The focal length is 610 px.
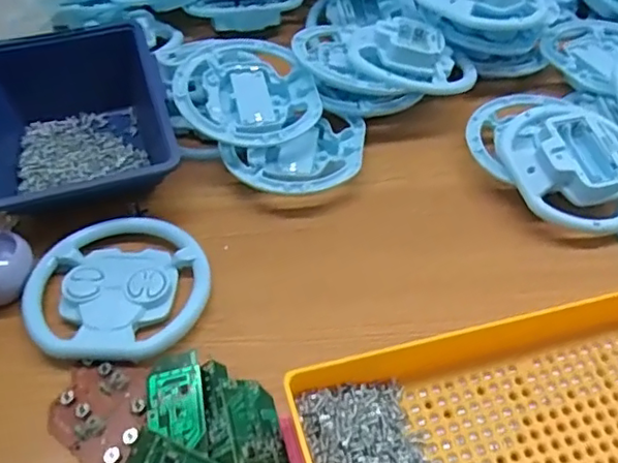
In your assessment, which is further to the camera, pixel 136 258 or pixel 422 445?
pixel 136 258

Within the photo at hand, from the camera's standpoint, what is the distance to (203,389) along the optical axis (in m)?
0.32

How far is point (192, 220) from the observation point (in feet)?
1.34

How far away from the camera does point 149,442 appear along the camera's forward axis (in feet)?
0.96

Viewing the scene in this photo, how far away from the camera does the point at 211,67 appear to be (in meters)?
0.45

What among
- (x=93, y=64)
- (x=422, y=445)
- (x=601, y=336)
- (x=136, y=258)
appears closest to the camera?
(x=422, y=445)

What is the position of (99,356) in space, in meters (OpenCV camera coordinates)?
(-0.113, 0.067, 0.330)

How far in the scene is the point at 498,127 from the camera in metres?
0.45

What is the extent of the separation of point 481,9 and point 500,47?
0.122 feet

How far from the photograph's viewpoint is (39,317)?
344 millimetres

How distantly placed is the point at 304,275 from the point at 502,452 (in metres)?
0.16

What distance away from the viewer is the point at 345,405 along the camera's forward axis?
29.0cm

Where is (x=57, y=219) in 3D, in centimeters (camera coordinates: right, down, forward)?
(-17.5, -0.8, 42.6)

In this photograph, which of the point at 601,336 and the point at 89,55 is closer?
the point at 601,336

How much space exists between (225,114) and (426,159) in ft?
0.49

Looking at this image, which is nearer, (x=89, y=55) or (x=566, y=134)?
(x=566, y=134)

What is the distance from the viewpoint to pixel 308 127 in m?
0.43

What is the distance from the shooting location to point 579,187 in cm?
39.3

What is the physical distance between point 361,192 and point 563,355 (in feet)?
0.57

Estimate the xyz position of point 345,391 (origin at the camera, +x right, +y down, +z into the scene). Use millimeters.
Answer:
(18, 77, 297)

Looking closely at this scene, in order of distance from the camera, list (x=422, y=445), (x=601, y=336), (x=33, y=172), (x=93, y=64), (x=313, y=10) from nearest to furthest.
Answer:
1. (x=422, y=445)
2. (x=601, y=336)
3. (x=33, y=172)
4. (x=93, y=64)
5. (x=313, y=10)

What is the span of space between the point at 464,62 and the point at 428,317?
0.739 feet

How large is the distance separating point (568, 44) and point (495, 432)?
36.0 centimetres
